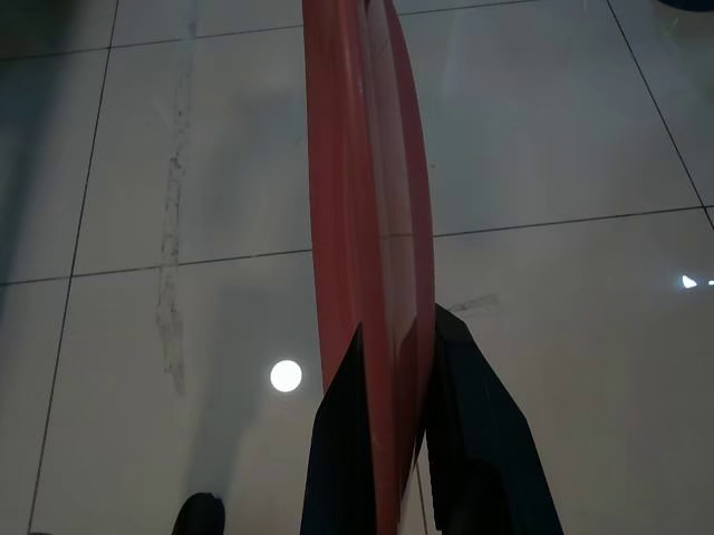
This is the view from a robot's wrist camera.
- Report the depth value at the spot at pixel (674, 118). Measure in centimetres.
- 87.1cm
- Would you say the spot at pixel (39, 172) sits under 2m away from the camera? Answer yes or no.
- yes
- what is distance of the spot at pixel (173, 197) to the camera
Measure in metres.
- 0.868m
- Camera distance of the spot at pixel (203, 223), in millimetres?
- 843mm
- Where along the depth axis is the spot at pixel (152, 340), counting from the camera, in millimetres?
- 764mm
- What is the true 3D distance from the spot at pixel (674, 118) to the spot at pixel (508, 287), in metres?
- 0.482m
